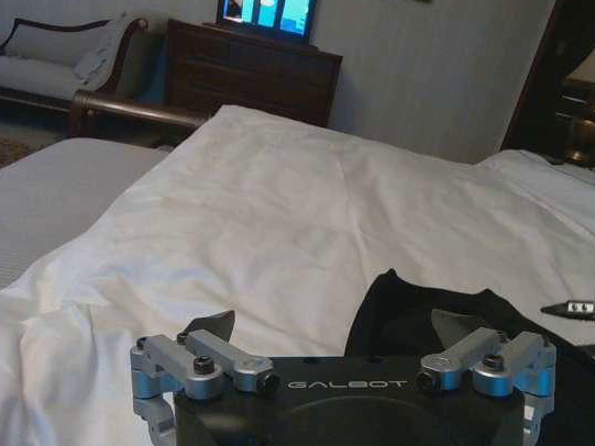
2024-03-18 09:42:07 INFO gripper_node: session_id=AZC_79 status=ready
**What is the distance between the camera and the spot at (151,236) in metres?**
0.59

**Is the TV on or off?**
The TV is on.

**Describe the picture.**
A robot gripper is held over a bed with rumpled white bedding and a piece of black cloth, with a wooden chest of drawers, a lit screen and a cushioned seat in the background.

**Which of the spot at (316,88) and the shirt at pixel (397,319) is at the front, depth-wise?**
shirt at pixel (397,319)

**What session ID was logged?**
The logged session ID is AZC_79.

**I want to know how far the spot at (486,261) is from the camera. I need it in metres.**
0.75

